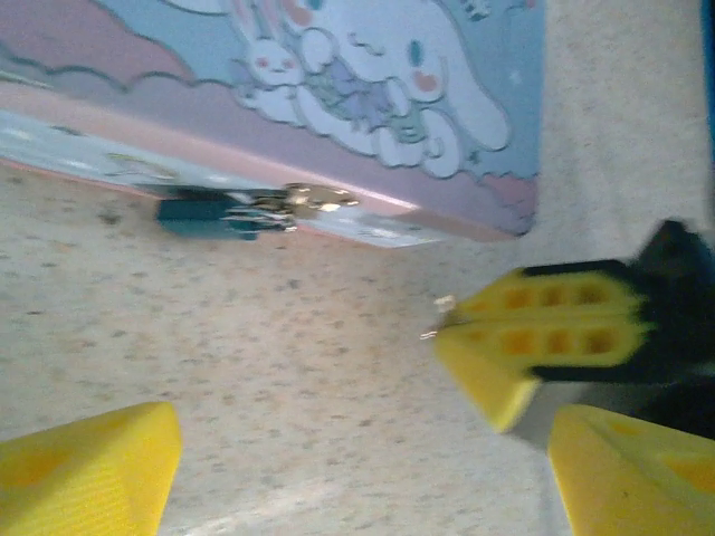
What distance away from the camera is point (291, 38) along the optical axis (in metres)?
0.103

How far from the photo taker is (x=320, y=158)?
0.349 ft

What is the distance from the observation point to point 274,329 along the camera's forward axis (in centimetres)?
17.8

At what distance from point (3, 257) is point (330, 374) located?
0.406ft

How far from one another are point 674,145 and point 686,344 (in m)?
0.438

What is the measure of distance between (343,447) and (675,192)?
45.7 centimetres

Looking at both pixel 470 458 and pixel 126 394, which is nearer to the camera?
pixel 126 394

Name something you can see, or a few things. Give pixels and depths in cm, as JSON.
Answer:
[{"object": "silvery shackle", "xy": [314, 201], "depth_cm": 12.6}, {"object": "pale cartoon-printed tin", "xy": [369, 78], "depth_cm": 11.6}, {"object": "padlock", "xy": [213, 213], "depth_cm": 13.8}]

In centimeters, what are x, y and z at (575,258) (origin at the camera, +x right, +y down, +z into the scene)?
(16.3, -0.7, 32.4)

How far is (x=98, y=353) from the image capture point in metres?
0.141

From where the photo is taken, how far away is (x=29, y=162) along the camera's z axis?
12.2 centimetres

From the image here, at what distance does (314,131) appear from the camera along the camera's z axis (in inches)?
4.16

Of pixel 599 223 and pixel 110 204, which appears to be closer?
pixel 110 204

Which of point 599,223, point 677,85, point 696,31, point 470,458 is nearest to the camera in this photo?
point 470,458

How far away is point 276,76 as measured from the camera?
0.100m

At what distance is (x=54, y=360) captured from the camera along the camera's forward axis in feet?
0.439

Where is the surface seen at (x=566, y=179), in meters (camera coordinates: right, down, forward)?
(0.156, -0.066, 0.322)
